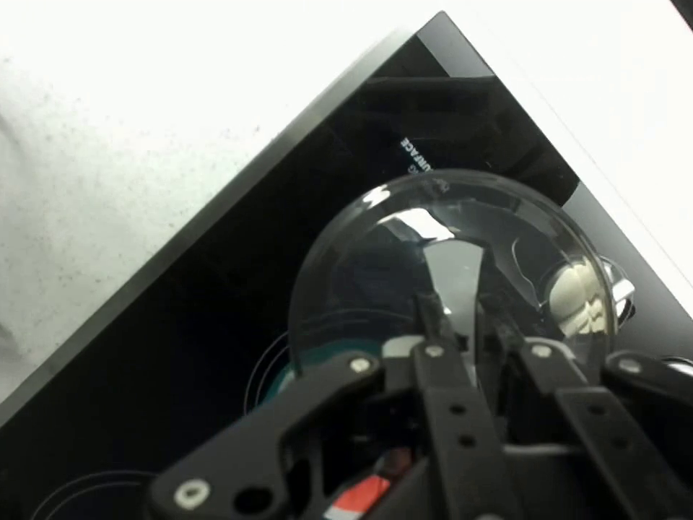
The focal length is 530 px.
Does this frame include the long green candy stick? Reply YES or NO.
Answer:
NO
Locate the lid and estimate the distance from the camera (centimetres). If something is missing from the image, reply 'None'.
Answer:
(362, 267), 17.2 centimetres
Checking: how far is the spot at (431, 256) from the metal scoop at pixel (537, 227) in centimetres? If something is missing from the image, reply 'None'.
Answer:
None
